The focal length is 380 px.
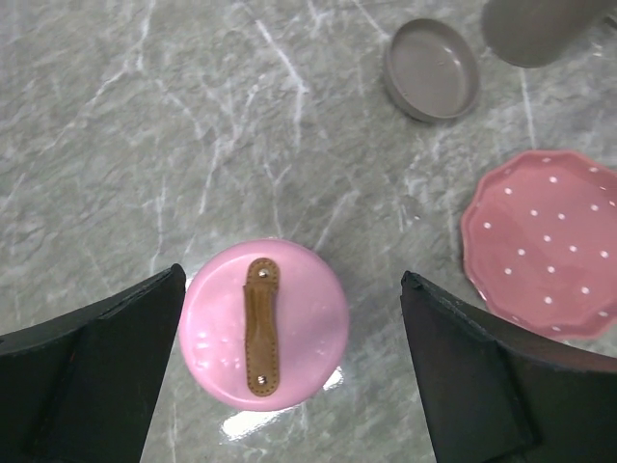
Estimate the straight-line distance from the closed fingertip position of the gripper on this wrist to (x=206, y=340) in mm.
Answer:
106

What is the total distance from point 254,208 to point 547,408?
0.36 meters

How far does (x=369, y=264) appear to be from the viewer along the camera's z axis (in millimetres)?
398

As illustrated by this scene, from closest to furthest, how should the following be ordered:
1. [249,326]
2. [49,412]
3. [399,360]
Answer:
[49,412], [249,326], [399,360]

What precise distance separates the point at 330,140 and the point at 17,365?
1.236 feet

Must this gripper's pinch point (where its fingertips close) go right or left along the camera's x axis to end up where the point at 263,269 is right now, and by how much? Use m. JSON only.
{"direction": "left", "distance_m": 0.021}

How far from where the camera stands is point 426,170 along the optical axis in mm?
410

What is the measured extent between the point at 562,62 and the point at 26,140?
1.988 feet

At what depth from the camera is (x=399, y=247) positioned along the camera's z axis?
0.40 meters

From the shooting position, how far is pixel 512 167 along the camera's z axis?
0.39m

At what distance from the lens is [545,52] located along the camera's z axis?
39.8 cm

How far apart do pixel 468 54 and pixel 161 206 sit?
37.5 centimetres

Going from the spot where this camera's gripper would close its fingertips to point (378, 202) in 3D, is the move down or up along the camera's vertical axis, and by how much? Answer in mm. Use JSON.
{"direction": "up", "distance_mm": 52}

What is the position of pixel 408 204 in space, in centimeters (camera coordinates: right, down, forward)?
(10.9, -3.1, 40.5)

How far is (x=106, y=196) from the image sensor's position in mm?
402

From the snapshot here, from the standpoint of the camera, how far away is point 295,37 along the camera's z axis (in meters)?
0.42

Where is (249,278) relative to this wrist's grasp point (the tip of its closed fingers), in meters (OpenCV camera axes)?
(-0.029, 0.009, 0.080)

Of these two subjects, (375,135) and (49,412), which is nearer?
(49,412)

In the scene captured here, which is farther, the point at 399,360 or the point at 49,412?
the point at 399,360

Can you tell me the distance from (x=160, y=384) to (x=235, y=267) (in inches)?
4.30

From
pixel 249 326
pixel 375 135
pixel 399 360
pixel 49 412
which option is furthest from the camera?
pixel 375 135

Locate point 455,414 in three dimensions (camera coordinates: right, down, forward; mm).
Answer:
(38, 46, 95)

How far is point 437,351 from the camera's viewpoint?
108 mm

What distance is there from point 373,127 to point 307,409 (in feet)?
1.00

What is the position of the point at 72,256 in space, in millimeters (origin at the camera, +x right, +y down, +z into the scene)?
(-248, 23, 395)

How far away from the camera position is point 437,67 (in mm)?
423
